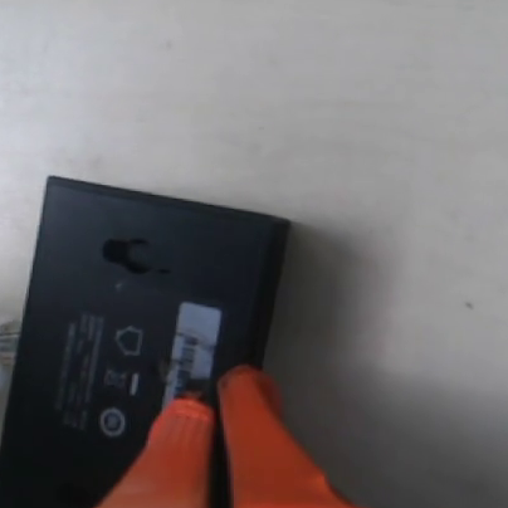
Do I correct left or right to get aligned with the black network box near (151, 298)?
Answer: left
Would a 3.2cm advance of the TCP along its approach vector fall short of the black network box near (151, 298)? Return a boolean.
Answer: false
